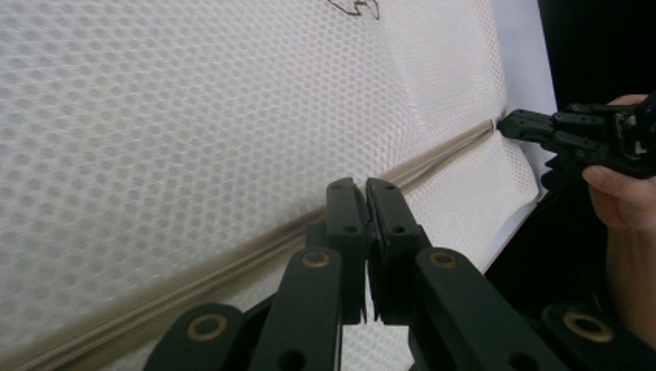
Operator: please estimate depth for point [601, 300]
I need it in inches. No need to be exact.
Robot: 16 in.
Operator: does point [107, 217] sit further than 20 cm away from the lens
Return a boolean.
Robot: False
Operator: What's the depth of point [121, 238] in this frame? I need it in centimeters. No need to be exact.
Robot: 10 cm.
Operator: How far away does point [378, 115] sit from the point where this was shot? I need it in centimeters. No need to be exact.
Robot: 18 cm.
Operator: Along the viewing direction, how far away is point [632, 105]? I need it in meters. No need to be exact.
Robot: 0.29 m.
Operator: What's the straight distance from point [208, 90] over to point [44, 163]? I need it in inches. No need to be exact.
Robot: 2 in.
